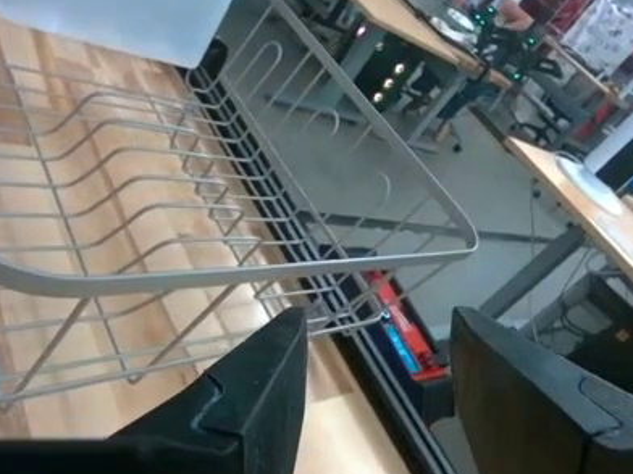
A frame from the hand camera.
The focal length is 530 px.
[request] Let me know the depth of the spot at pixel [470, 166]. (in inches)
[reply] 157.0 in
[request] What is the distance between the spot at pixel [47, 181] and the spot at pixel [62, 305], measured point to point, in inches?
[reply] 4.4 in
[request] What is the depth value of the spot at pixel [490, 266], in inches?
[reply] 113.3 in
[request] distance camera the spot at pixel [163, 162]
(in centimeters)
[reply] 47.5 cm
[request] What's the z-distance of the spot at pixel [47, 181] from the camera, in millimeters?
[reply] 385 mm
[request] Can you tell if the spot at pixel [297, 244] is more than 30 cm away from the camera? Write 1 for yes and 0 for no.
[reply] 1
